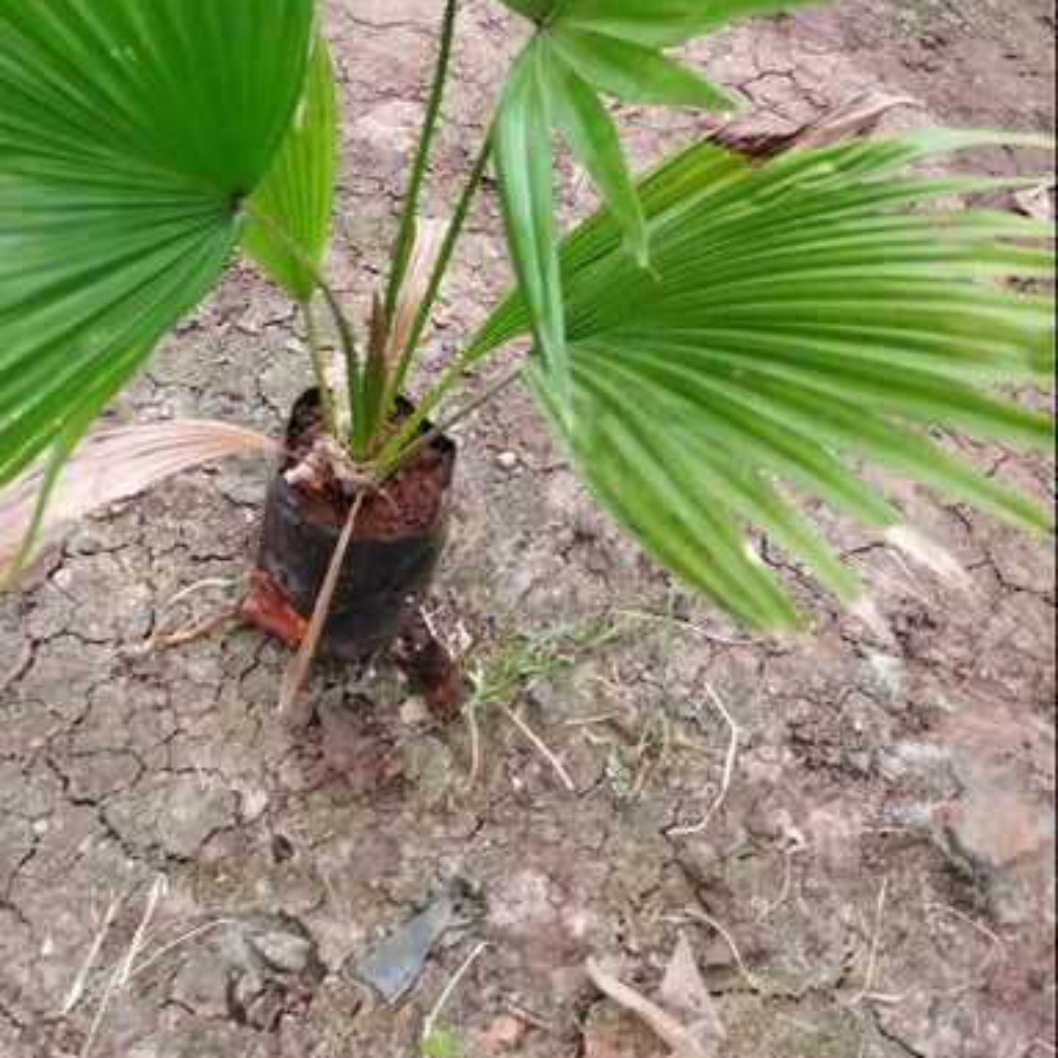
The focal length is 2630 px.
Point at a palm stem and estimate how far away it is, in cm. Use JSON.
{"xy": [421, 147], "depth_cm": 128.9}
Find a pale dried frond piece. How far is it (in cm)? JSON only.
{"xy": [4, 548], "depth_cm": 131.5}
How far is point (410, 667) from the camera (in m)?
1.490
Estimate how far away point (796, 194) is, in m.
1.189
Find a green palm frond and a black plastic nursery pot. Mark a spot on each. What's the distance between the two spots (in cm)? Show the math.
Green palm frond: pixel (299, 186), depth ≈ 133.9 cm
Black plastic nursery pot: pixel (368, 553), depth ≈ 138.0 cm
Difference in the image plane ≈ 19.6 cm
Depth difference = 138.0 - 133.9 = 4.1 cm
Distance = √(difference in the image plane² + depth difference²) = √(19.6² + 4.1²) = 20.0 cm
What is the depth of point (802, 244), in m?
1.165
